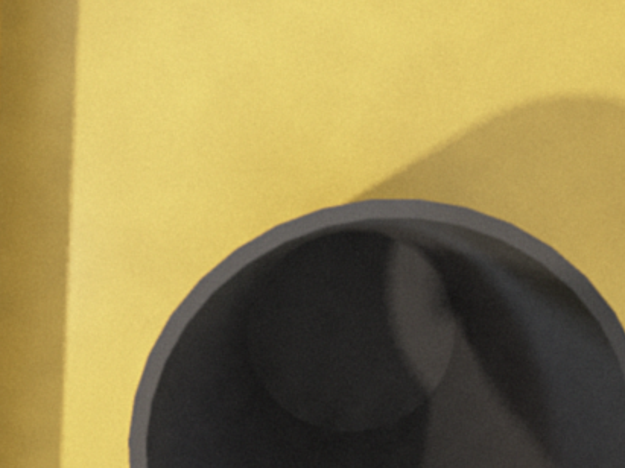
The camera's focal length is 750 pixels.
From the camera, how far is the tray at pixel <219, 139>?
About 19.8cm

Can you tell how far the surface at <168, 309> is from the camera?
About 20.4cm

the depth at the surface at <525, 46>?
About 19.7cm

At what distance from the camera does the cup at pixel <400, 380> appear?
About 20.5cm

I'd like the distance from the camera to the surface at <321, 46>.
About 19.6cm

